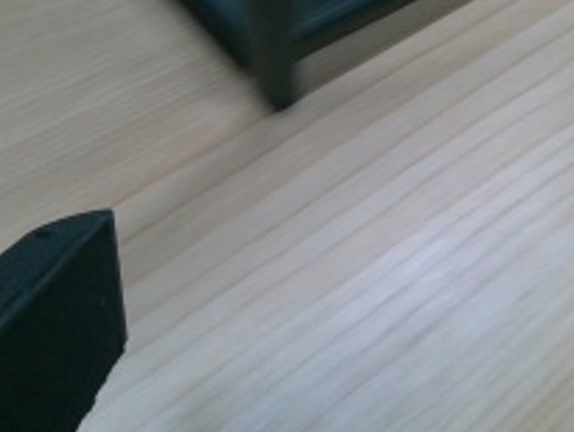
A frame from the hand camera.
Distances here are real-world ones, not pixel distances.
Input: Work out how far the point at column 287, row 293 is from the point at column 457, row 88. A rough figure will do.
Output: About 48 mm apart.
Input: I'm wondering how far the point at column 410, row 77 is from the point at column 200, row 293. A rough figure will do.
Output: Estimated: 52 mm.
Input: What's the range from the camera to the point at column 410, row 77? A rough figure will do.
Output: About 106 mm.
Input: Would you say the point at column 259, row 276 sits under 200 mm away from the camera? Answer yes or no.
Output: yes
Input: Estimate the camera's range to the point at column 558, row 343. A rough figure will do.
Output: Depth: 82 mm.
